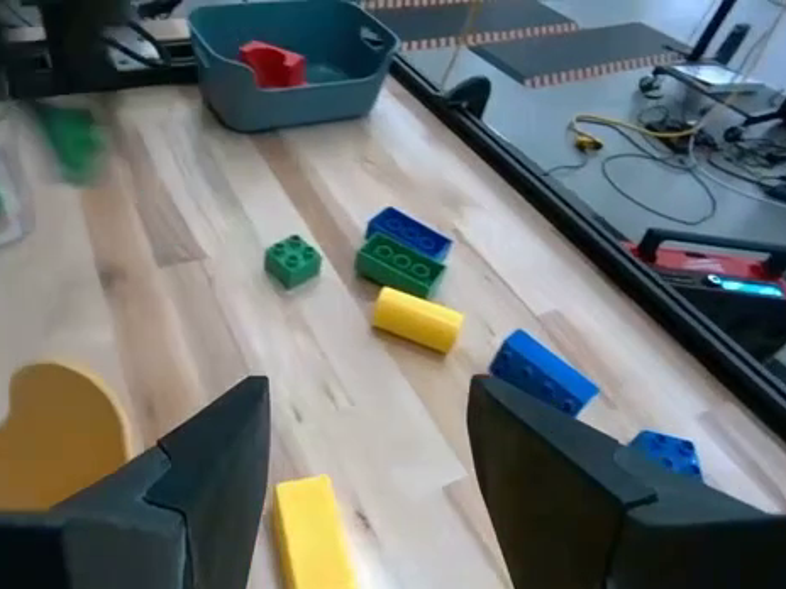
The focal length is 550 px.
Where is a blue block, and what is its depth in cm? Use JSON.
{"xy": [527, 364], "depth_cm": 36.2}
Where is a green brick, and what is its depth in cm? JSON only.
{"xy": [392, 263], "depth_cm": 43.7}
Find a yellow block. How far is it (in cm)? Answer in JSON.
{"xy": [315, 564], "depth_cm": 26.1}
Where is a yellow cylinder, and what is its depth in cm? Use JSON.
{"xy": [410, 315], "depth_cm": 38.7}
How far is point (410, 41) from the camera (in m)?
3.188
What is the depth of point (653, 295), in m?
0.447
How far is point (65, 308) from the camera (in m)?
0.388
